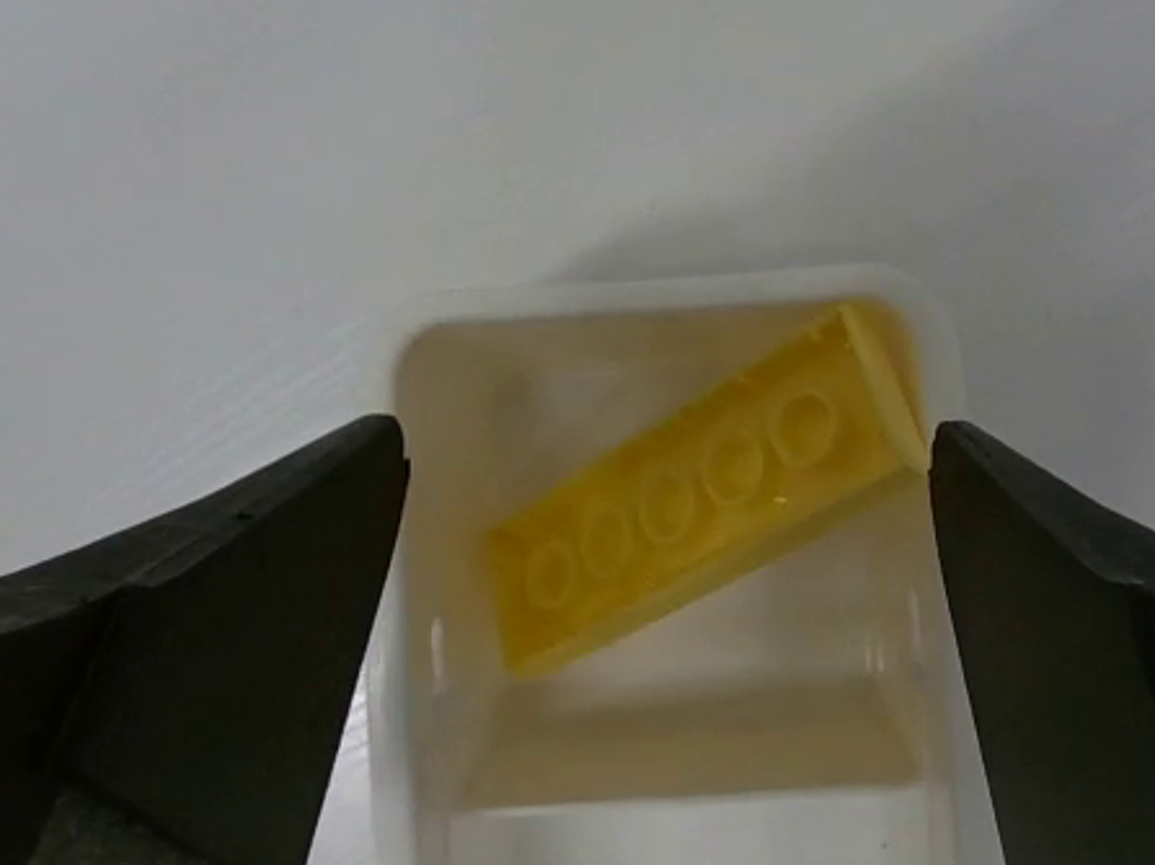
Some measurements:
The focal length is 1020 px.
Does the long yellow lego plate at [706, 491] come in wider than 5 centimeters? No.
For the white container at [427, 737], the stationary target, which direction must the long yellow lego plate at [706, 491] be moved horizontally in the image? Left.
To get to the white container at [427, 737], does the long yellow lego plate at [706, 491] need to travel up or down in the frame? Down.
